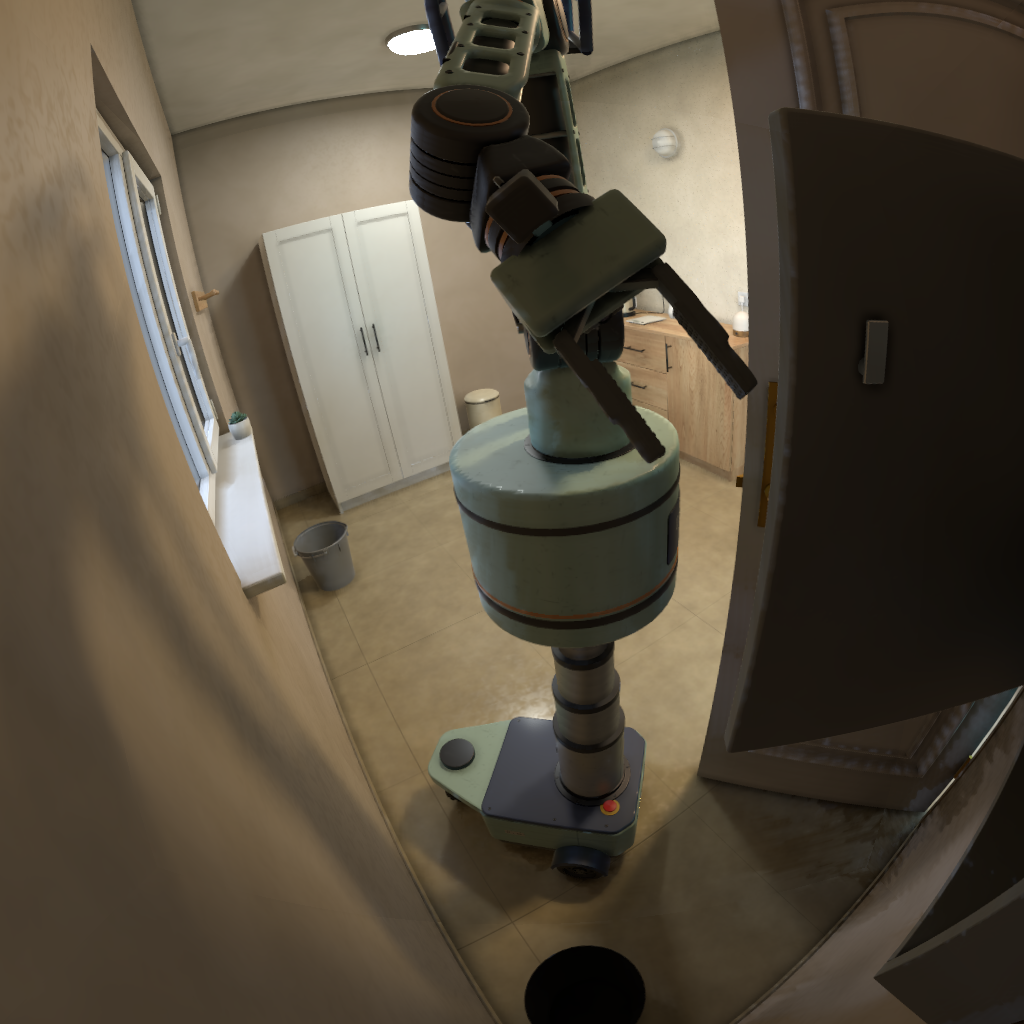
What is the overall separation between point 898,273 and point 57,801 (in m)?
0.42

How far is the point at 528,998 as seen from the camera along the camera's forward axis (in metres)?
0.62

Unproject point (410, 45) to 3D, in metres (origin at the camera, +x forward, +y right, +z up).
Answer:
(1.760, -0.480, 2.207)

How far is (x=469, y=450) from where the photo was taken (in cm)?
77.6

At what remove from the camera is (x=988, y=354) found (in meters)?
0.16

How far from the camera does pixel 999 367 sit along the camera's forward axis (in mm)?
159

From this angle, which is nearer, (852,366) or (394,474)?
(852,366)

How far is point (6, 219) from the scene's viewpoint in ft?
0.72

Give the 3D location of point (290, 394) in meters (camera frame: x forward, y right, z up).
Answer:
(3.139, -1.434, 0.761)

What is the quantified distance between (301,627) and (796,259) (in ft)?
6.48

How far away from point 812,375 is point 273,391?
340.8cm

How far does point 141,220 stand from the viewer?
1.00 metres

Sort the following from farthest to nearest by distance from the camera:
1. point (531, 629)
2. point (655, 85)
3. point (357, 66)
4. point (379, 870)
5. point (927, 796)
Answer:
point (655, 85) → point (357, 66) → point (927, 796) → point (379, 870) → point (531, 629)

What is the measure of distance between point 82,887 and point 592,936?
134.1 centimetres

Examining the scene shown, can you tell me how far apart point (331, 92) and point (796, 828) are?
4.10 m

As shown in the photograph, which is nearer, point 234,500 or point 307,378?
point 234,500

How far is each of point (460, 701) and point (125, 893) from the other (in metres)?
1.72

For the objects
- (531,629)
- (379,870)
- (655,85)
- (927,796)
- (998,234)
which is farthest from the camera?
(655,85)

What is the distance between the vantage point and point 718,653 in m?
1.80

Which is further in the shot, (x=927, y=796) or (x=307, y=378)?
(x=307, y=378)

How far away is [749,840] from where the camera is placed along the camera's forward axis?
116.5cm

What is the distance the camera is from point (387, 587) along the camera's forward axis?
8.069 ft

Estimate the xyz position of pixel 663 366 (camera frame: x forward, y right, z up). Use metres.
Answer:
(2.930, 0.893, 0.858)
